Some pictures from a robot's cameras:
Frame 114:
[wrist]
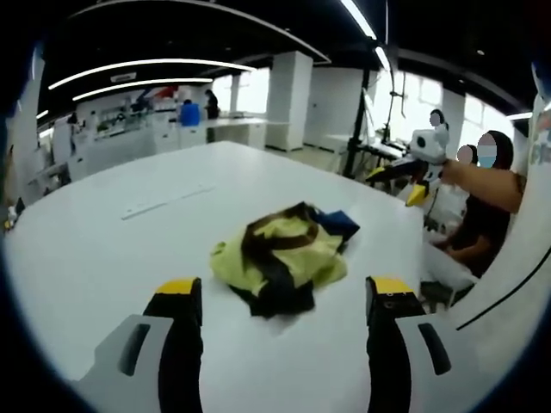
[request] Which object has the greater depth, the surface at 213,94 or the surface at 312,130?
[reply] the surface at 312,130
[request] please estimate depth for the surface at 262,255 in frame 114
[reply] around 0.24 m
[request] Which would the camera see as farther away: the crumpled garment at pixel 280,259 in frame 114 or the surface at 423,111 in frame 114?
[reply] the surface at 423,111 in frame 114
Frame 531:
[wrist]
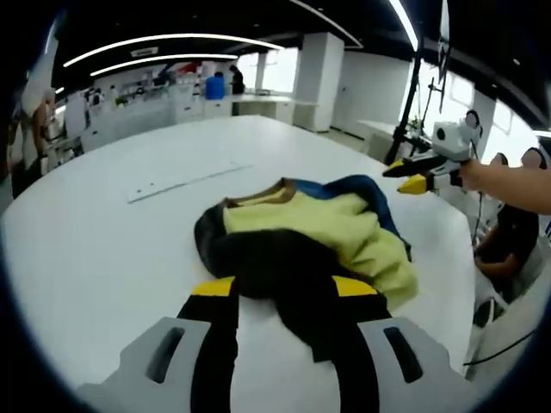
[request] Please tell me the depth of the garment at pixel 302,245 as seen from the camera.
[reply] around 0.17 m
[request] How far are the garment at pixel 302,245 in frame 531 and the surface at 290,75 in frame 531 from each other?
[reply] around 5.44 m
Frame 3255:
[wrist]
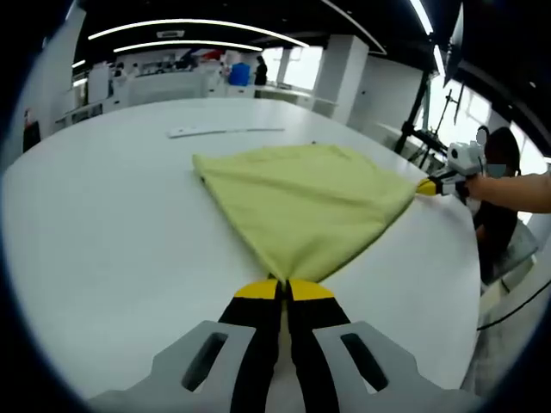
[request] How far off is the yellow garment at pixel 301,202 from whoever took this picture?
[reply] around 0.19 m
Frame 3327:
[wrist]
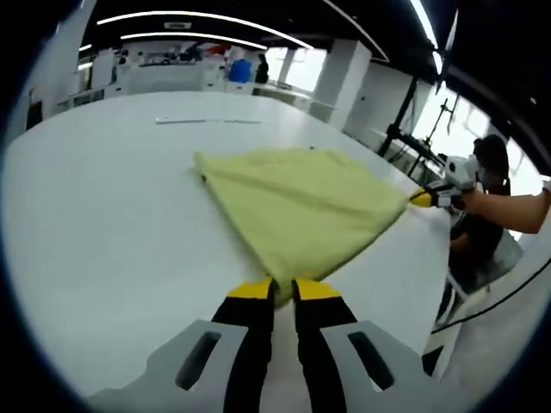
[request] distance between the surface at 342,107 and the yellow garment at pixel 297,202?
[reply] around 4.29 m
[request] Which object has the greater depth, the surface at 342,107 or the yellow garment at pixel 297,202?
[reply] the surface at 342,107
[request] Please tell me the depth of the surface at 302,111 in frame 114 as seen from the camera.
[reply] around 4.05 m
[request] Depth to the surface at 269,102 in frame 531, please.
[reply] around 2.61 m
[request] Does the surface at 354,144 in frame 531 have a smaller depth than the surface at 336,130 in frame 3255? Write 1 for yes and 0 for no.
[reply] 0
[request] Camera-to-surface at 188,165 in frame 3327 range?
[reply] around 0.23 m
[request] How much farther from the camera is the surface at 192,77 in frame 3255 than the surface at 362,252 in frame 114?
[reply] 0.39 m
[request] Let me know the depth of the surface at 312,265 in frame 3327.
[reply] around 0.15 m
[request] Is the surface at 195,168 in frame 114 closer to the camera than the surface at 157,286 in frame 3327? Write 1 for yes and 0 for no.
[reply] 0
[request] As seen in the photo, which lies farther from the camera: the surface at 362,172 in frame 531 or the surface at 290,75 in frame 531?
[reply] the surface at 290,75 in frame 531
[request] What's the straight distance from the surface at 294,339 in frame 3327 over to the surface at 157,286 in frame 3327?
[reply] around 0.11 m
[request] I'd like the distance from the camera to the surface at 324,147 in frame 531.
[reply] around 0.62 m
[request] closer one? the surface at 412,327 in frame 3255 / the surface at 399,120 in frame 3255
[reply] the surface at 412,327 in frame 3255
